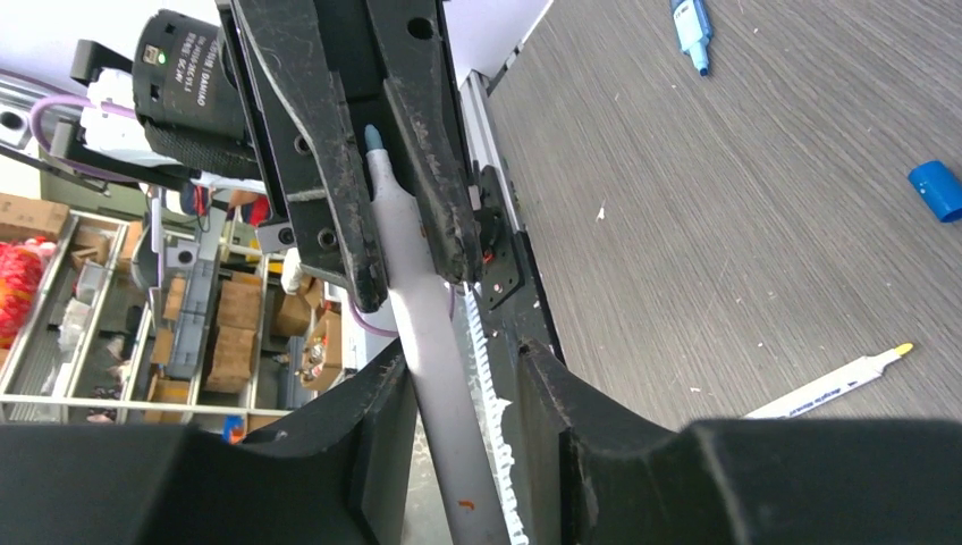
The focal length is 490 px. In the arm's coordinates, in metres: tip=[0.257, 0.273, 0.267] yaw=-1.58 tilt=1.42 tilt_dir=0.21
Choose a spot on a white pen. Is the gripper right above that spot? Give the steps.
White pen: pixel (857, 374)
Going straight down, the gripper lands at: (824, 414)
Gap right in the picture ≈ 0.025 m
Gap up in the picture ≈ 0.017 m
Picture right, in the arm's axes = (cos(yaw), sin(yaw)) = (cos(-1.58), sin(-1.58)) = (-0.009, -1.000)
Picture up, in the arm's axes = (-sin(yaw), cos(yaw)) = (1.000, -0.009)
Move = gap right × picture right + gap up × picture up = 0.025 × (-0.009, -1.000) + 0.017 × (1.000, -0.009) = (0.017, -0.025) m
Goal = tip + move = (0.257, 0.273) + (0.017, -0.025) = (0.274, 0.248) m
Distance to move = √(0.017² + (-0.025)²) = 0.030 m
Lined up (within 0.02 m)? 0.030 ≥ 0.02, so no
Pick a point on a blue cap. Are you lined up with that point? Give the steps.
Blue cap: pixel (933, 181)
Going straight down, the gripper lands at: (824, 414)
Gap right in the picture ≈ 0.088 m
Gap up in the picture ≈ 0.105 m
Picture right, in the arm's axes = (cos(yaw), sin(yaw)) = (cos(-1.58), sin(-1.58)) = (-0.009, -1.000)
Picture up, in the arm's axes = (-sin(yaw), cos(yaw)) = (1.000, -0.009)
Move = gap right × picture right + gap up × picture up = 0.088 × (-0.009, -1.000) + 0.105 × (1.000, -0.009) = (0.104, -0.089) m
Goal = tip + move = (0.257, 0.273) + (0.104, -0.089) = (0.361, 0.184) m
Distance to move = √(0.104² + (-0.089)²) = 0.137 m
Lined up (within 0.02 m)? 0.137 ≥ 0.02, so no
